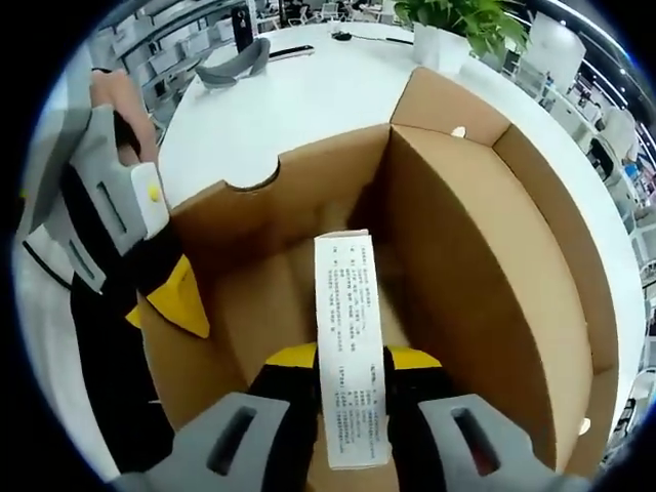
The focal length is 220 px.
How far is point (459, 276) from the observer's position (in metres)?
0.095

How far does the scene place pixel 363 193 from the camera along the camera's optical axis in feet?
0.453

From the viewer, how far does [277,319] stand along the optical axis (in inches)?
5.73

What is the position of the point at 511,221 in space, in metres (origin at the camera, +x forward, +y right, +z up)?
(0.093, 0.093, 0.016)

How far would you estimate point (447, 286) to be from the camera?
106 mm

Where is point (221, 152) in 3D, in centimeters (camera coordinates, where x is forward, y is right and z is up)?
(21.6, -15.0, 12.1)

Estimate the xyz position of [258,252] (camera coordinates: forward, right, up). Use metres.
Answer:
(0.147, -0.061, -0.001)

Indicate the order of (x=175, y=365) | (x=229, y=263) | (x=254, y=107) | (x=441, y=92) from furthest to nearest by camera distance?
1. (x=254, y=107)
2. (x=229, y=263)
3. (x=441, y=92)
4. (x=175, y=365)

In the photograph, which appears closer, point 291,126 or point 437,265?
point 437,265

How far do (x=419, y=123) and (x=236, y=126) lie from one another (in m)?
0.253

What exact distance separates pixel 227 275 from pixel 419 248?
0.140 m

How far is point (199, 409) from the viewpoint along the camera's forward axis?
6.8 centimetres

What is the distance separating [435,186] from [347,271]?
57 mm

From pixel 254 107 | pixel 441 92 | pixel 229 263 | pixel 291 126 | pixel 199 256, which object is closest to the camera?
pixel 441 92

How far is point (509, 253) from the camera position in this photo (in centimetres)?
7.6

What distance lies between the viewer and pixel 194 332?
0.314 feet

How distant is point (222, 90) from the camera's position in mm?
302

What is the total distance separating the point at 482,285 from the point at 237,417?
0.350ft

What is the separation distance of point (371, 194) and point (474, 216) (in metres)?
0.076

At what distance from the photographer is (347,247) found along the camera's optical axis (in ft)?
0.348

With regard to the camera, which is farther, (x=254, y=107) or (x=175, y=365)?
(x=254, y=107)

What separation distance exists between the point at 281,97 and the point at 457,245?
1.089 feet

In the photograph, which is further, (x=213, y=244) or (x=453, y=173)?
(x=213, y=244)
